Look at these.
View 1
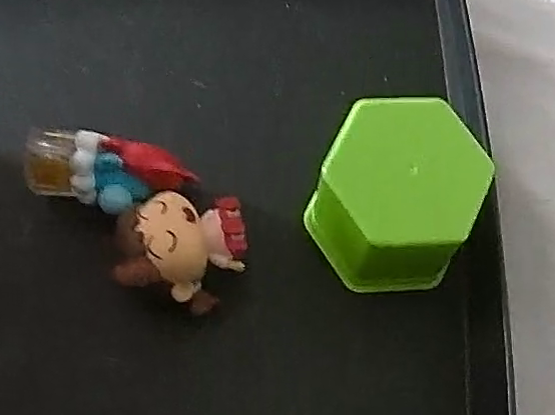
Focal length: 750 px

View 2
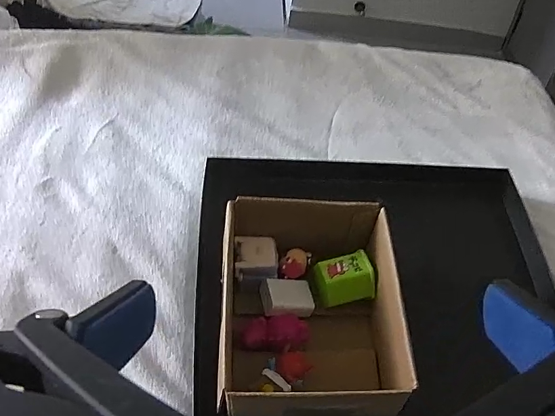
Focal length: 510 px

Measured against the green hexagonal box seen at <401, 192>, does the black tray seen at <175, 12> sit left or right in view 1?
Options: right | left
left
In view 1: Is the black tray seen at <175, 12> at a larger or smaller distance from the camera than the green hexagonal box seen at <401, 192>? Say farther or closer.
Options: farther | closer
farther
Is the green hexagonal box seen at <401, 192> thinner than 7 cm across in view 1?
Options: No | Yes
Yes
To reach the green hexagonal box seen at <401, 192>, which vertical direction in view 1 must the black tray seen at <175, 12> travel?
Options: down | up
down
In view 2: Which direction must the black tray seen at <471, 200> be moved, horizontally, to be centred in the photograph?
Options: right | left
left
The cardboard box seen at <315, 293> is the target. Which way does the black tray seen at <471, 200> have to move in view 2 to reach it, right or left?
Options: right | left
left
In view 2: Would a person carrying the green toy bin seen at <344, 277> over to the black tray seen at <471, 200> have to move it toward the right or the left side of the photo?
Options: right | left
right
